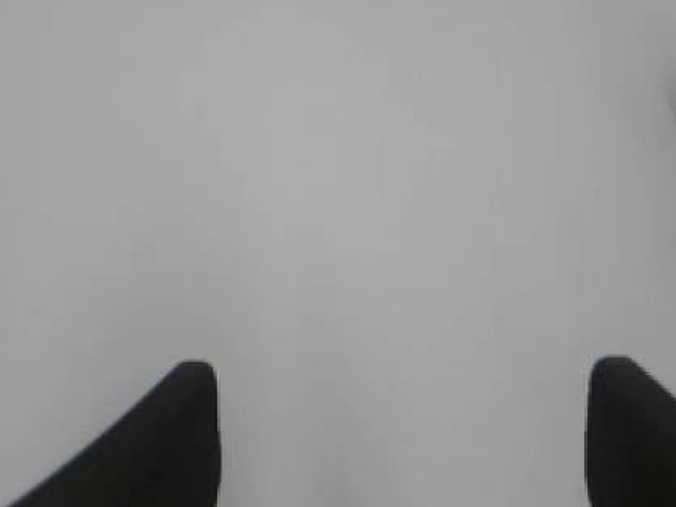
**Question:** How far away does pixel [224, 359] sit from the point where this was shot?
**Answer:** ~402 mm

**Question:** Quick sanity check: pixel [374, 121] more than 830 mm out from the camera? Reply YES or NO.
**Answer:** NO

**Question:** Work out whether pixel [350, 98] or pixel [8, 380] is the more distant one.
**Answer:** pixel [350, 98]

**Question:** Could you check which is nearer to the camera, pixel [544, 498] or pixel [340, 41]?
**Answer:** pixel [544, 498]

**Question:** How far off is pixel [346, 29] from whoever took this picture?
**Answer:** ~573 mm

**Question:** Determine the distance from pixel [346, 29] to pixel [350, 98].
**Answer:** ~78 mm

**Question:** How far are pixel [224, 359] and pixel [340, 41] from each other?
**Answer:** ~267 mm

